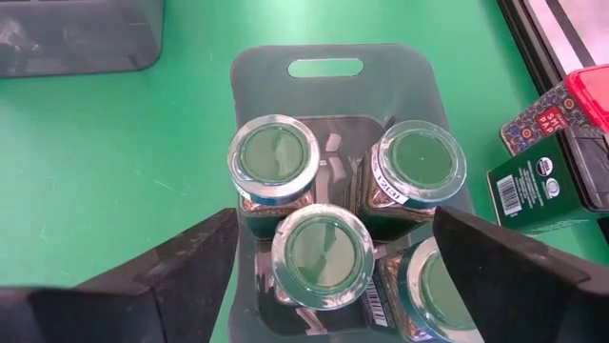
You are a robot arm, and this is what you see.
the green lid near (273,151) distance (gripper tips) - 5 centimetres
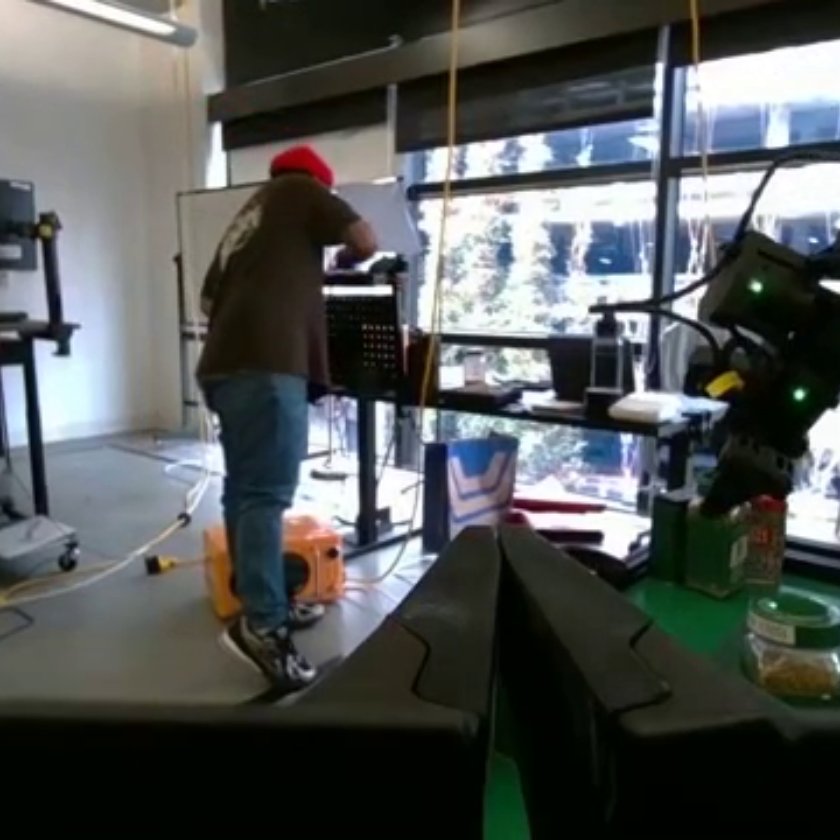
the jar near (796,626) distance (gripper tips) - 32 centimetres
